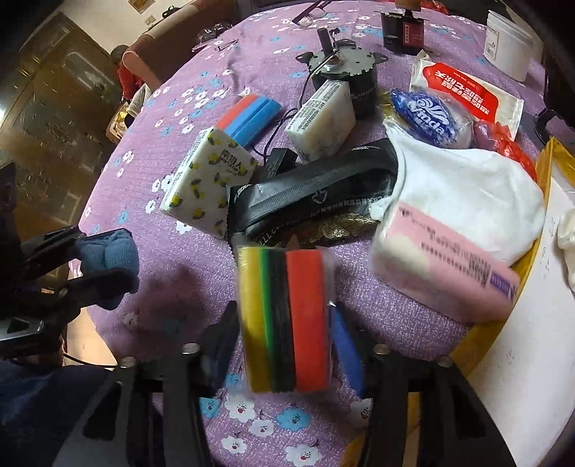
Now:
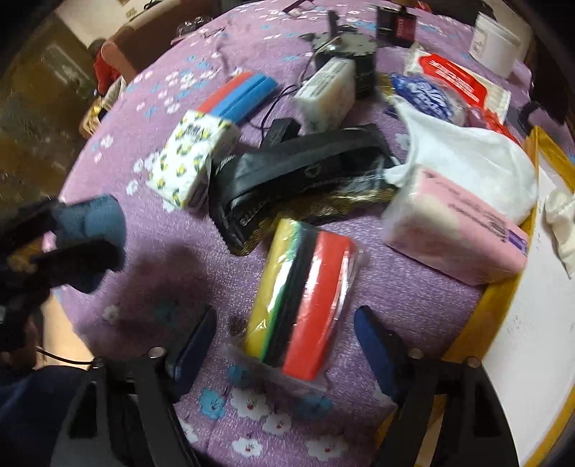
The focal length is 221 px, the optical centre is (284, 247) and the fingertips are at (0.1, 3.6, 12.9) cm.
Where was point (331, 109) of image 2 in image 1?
[322, 139]
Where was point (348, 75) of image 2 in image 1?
[340, 100]
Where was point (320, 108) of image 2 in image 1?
[309, 141]
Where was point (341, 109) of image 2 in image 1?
[336, 136]
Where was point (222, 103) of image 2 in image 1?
[229, 128]
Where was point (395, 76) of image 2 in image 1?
[396, 93]
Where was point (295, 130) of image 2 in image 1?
[292, 160]
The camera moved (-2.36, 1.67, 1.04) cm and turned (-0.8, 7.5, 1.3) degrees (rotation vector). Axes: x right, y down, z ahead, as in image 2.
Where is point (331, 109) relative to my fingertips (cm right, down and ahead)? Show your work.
Same point in image 1: (322, 139)
Lens distortion: too large to triangulate
Depth ≈ 12.1 cm
Right of the camera ≈ 3.1 cm
Down from the camera ≈ -9.0 cm
Offset = (right, down, depth) - fingertips = (3.1, -9.0, 12.1) - (0.1, 3.6, 12.9) = (3.0, -12.6, -0.8) cm
Would closing now pinch that exact spot? no
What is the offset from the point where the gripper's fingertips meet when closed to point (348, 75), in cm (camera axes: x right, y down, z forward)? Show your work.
Same point in image 1: (340, 100)
Lens distortion: too large to triangulate
Depth ≈ 11.9 cm
Right of the camera ≈ 4.7 cm
Down from the camera ≈ -12.5 cm
Offset = (right, down, depth) - fingertips = (4.7, -12.5, 11.9) - (0.1, 3.6, 12.9) = (4.6, -16.1, -1.0) cm
Would closing now pinch that exact spot? no
